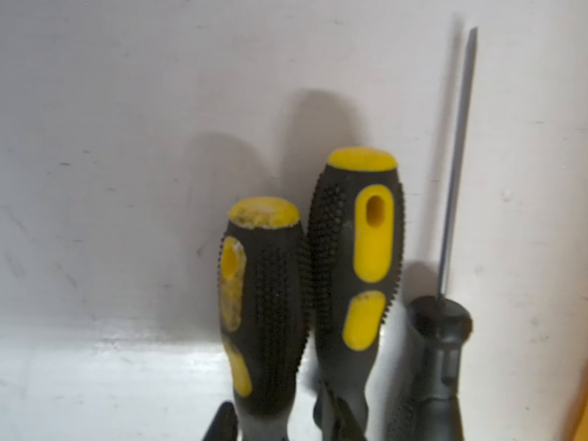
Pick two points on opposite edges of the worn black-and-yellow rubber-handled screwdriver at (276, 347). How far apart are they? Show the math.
True span ≈ 2.1 cm
Edges: (224, 348), (305, 347)
Span in pixels = sqrt((305 - 224)^2 + (348 - 347)^2) = 81 px
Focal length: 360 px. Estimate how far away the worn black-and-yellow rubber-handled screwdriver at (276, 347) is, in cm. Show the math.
Depth = focal length * true span / span in pixels = 360 * 2.1 / 81 = 9.3 cm
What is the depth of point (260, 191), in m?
0.105
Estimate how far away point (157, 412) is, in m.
0.117
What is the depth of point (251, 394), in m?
0.095
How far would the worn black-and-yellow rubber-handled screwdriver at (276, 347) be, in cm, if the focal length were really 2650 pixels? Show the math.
Depth = focal length * true span / span in pixels = 2650 * 2.1 / 81 = 68.7 cm
